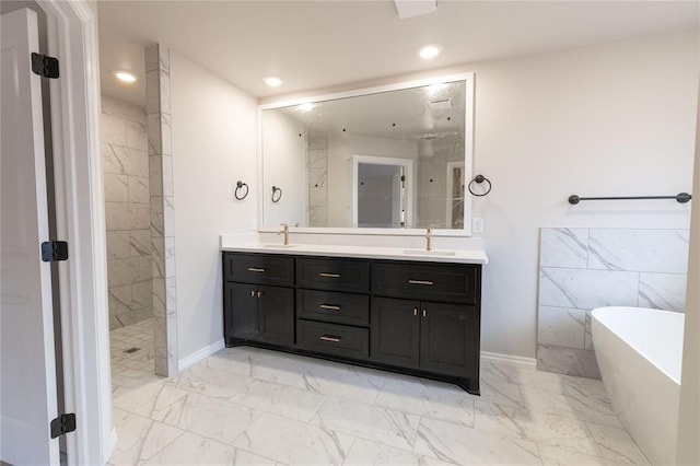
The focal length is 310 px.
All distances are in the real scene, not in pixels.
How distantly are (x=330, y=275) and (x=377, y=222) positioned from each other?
72 centimetres

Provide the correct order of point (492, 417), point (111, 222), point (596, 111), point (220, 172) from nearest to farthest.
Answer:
point (492, 417) → point (596, 111) → point (220, 172) → point (111, 222)

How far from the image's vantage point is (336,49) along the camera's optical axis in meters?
2.26

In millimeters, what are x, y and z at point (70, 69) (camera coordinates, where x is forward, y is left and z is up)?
(1361, 1218, 713)

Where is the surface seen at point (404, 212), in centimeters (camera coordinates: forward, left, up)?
(274, -47, 18)

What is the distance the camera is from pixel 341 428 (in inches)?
68.4

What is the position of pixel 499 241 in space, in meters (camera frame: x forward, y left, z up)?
(2.46, -1.18, -0.06)

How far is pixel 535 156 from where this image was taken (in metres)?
2.35

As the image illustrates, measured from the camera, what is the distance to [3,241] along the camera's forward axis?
1390 mm

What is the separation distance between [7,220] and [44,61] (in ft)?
2.32

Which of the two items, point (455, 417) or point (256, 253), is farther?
point (256, 253)

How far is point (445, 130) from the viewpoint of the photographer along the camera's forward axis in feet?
8.45

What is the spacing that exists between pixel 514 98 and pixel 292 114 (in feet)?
6.43

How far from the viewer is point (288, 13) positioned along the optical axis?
1.86 metres

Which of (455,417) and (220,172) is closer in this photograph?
(455,417)

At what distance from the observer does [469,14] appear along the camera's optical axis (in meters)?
1.86

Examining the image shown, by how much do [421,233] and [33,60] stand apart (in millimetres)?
2465

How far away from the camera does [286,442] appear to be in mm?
1630

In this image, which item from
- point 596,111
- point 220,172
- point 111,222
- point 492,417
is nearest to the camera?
point 492,417

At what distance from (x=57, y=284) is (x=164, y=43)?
172 cm

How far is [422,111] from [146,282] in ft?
11.4

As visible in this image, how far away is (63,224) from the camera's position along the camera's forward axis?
1.38 m

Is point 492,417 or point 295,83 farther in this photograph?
point 295,83
